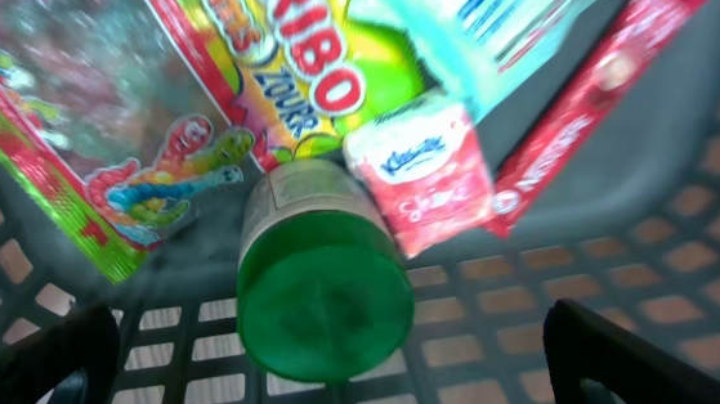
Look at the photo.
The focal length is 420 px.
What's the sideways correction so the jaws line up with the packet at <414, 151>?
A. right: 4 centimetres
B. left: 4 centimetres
A
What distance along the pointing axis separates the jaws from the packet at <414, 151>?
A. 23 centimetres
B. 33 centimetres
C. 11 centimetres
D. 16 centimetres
C
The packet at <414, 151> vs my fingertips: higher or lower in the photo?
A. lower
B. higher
B
